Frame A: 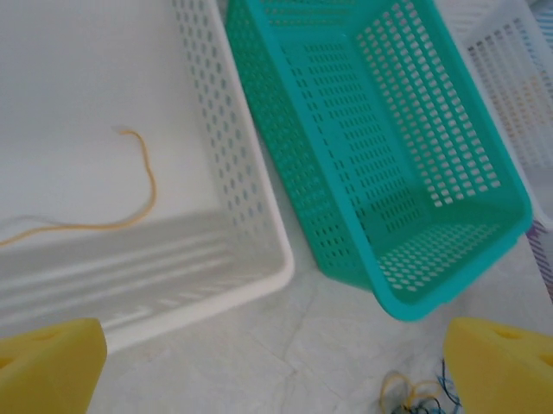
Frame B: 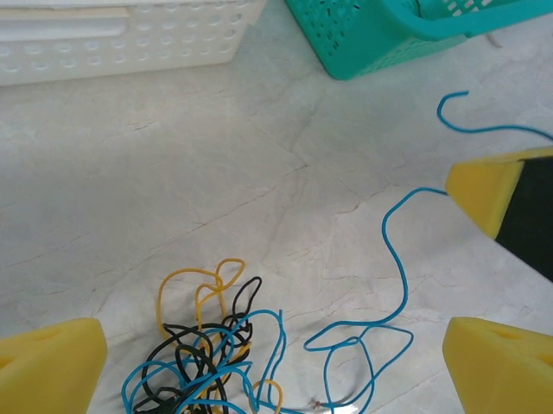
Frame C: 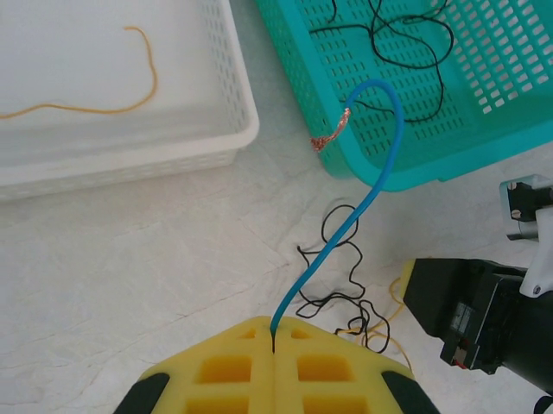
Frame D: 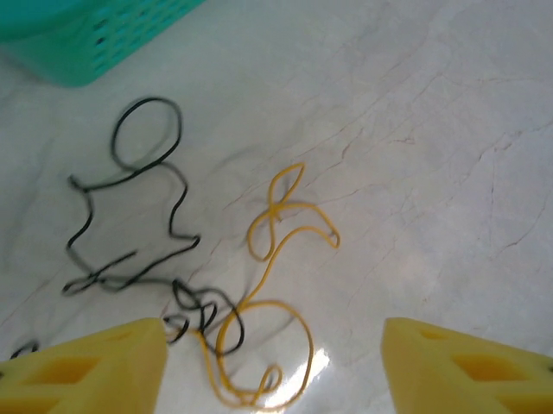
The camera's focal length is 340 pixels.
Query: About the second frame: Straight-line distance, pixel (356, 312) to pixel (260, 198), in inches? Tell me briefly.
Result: Best guess: 4.4 inches.
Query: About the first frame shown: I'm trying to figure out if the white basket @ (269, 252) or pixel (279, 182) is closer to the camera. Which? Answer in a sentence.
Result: The white basket @ (269, 252) is closer to the camera.
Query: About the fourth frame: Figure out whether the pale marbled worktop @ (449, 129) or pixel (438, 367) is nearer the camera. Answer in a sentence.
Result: The closer one is pixel (438, 367).
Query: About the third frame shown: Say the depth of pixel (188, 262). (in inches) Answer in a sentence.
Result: Pixel (188, 262) sits about 11.1 inches away.
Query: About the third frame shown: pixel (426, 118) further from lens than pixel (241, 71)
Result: Yes
